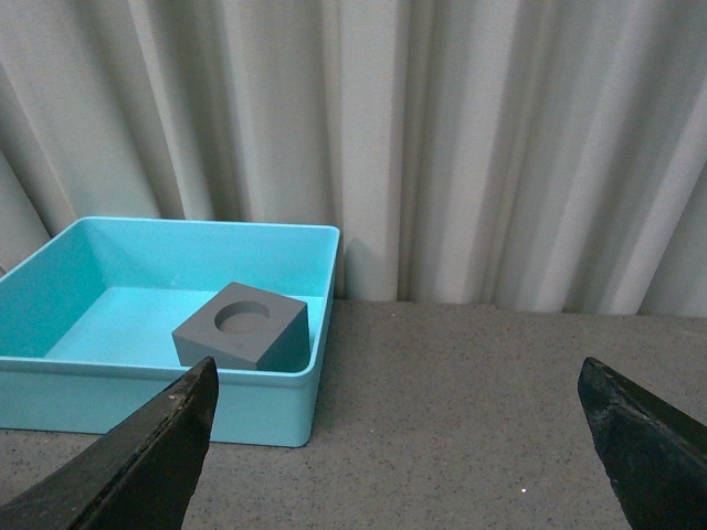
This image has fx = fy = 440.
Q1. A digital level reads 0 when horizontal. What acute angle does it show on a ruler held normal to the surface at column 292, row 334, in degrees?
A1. 3

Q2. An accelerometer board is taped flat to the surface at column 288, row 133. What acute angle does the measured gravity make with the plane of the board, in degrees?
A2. 3

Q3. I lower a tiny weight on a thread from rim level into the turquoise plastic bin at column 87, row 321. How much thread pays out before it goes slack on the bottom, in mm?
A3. 99

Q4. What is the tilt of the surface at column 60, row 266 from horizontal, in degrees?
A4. 86

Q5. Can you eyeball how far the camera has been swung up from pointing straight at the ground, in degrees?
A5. 59

